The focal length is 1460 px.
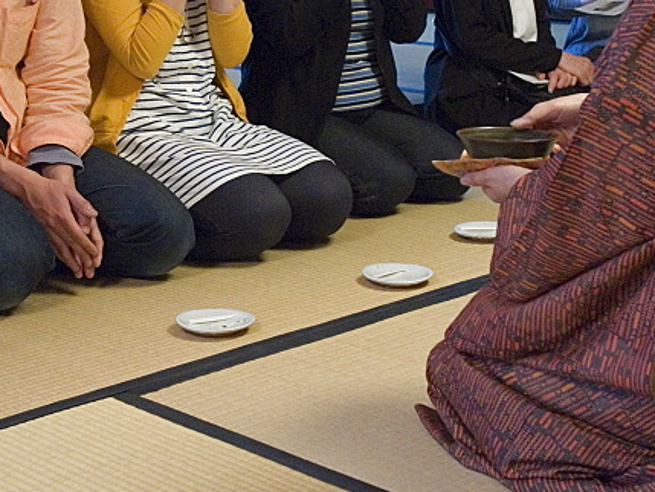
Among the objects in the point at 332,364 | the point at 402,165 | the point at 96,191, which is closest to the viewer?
the point at 332,364

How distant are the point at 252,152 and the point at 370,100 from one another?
653 mm

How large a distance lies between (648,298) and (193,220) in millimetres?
1566

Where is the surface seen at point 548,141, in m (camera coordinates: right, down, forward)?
(0.32, -0.15, 2.11)

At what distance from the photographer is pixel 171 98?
3558 mm

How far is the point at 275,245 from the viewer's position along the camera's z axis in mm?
3515

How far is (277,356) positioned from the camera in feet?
8.85

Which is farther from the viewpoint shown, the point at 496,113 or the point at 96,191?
the point at 496,113

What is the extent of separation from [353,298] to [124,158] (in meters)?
0.73

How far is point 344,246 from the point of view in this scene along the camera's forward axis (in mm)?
3570

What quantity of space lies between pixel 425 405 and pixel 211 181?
1157 mm

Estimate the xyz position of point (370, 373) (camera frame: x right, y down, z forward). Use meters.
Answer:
(0.07, 0.23, 2.60)

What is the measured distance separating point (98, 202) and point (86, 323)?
370 mm

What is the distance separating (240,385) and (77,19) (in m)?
1.14

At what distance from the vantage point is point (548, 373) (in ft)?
6.78

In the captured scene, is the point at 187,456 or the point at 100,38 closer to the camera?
the point at 187,456

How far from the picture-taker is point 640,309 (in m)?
1.93

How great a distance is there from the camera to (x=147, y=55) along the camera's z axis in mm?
3365

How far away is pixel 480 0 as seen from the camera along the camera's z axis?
4177 mm

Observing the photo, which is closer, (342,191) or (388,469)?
(388,469)

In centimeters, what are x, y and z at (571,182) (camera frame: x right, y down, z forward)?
(32, -8, 192)

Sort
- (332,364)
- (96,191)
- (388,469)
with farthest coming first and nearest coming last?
(96,191) → (332,364) → (388,469)

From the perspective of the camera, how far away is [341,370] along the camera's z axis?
262 centimetres
